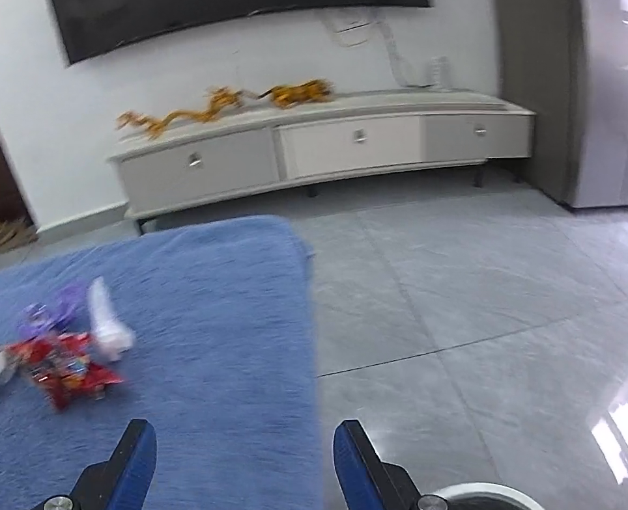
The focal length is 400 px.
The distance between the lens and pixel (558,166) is 156 centimetres.
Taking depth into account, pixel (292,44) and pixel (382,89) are 46 centimetres apart.
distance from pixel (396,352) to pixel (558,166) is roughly 129 centimetres
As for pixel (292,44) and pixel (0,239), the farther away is pixel (0,239).
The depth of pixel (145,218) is 157 centimetres.
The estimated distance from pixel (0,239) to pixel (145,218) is 125 centimetres.
